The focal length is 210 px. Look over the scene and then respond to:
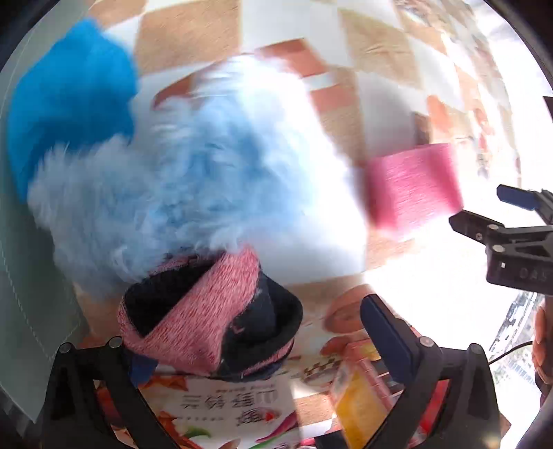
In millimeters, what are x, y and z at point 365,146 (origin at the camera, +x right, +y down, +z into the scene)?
(52, -50, 103)

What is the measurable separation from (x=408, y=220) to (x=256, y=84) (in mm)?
107

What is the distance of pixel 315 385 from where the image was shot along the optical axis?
0.488 ft

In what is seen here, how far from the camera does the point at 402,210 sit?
0.098 metres

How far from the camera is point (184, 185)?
0.293 feet

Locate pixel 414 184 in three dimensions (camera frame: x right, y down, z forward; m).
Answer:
(0.078, -0.028, 0.094)

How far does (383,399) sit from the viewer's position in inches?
3.27

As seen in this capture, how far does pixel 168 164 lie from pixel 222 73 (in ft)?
0.181

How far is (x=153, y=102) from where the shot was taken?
82mm

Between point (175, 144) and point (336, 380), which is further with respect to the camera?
point (336, 380)

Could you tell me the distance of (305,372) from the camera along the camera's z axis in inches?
5.56

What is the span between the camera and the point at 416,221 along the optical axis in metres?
0.098

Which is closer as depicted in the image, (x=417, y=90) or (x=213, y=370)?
(x=213, y=370)

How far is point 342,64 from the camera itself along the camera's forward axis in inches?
3.48

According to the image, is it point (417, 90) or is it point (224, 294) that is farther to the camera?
point (417, 90)

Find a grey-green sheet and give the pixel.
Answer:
(27, 311)

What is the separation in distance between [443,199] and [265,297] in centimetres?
11.3

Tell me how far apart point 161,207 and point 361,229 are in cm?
10.7

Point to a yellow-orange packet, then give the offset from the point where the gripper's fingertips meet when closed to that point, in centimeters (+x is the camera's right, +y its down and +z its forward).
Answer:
[359,403], offset (6.2, 8.4, -2.6)
